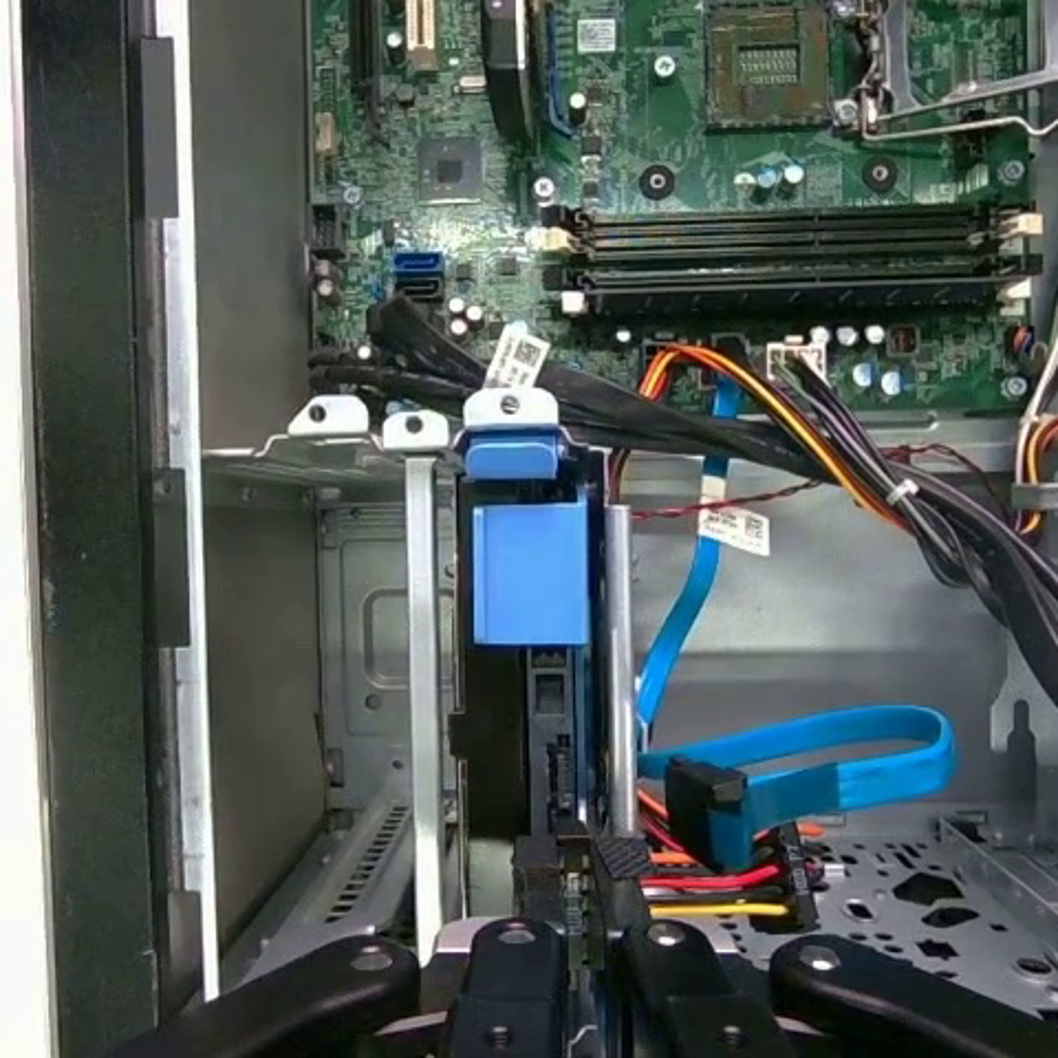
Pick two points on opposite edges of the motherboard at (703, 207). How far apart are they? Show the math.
Real size ≈ 23.9 cm
Opposite edges: (314, 207), (1032, 207)
Size in pixels = 1032 - 314 = 718 px
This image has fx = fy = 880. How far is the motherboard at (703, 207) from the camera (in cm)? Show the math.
Depth = focal length × real size / size in pixels = 880 × 23.9 / 718 = 29.3 cm
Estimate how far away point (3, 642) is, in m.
0.34
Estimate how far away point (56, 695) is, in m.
0.15
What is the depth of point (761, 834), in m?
0.18
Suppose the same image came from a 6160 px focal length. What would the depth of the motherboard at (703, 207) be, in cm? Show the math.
Depth = focal length × real size / size in pixels = 6160 × 23.9 / 718 = 205.0 cm
